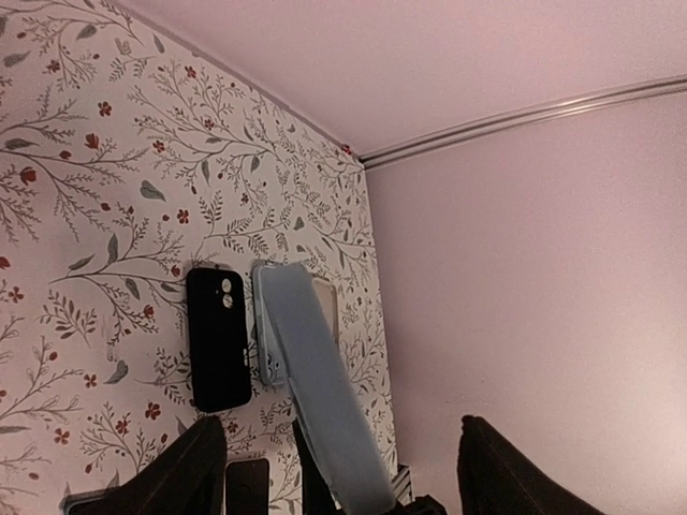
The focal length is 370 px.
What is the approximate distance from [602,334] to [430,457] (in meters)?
0.452

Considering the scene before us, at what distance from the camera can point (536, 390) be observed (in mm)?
630

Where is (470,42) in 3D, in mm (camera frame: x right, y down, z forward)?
(202, -326, 480)

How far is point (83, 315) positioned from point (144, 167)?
16.0 cm

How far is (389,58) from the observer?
515mm

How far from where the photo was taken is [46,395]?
0.666 feet

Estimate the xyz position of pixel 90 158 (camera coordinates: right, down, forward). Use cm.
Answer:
(-22.8, -8.6, 27.4)

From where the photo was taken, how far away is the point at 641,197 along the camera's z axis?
0.560 m

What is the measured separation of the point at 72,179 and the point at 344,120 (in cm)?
53.4

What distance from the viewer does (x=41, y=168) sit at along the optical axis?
22.9 cm

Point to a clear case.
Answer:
[327,311]

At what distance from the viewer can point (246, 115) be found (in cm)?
48.8

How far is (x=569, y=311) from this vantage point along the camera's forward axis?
61.8cm

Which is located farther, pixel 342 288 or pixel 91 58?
pixel 342 288

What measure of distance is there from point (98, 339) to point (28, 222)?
113 millimetres

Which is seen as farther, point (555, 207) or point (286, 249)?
point (555, 207)

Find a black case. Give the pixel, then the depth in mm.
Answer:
(218, 338), 371 mm

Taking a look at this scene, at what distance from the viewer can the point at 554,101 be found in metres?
0.642

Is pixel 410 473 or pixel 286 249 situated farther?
pixel 410 473
